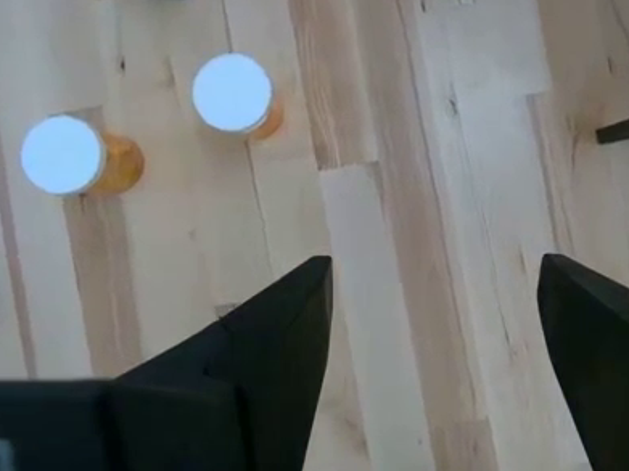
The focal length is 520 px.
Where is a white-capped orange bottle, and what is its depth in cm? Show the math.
Pixel: (81, 159)
Opposite edges: (21, 155), (142, 155)
Span in pixels = 142 - 21 = 121 px
Physical span ~ 7.1 cm
Depth = focal length * physical span / span in pixels = 520 * 7.1 / 121 = 30.5 cm
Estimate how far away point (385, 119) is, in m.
0.37
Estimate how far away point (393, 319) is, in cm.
36.7
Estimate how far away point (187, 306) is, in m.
0.36
